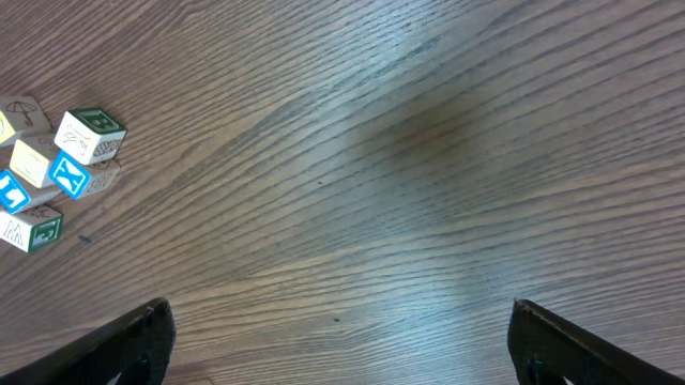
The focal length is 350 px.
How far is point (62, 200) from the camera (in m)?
0.315
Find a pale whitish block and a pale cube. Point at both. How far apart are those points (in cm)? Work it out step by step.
Pale whitish block: pixel (34, 154), depth: about 26.7 cm
Pale cube: pixel (91, 134), depth: about 25.2 cm
Gap across the image: about 5.7 cm
Depth gap = 26.7 - 25.2 = 1.5 cm
Total distance = sqrt(gap across the image^2 + depth gap^2) = sqrt(5.7^2 + 1.5^2) = 5.9 cm
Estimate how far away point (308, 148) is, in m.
0.254
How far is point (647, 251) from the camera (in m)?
0.231
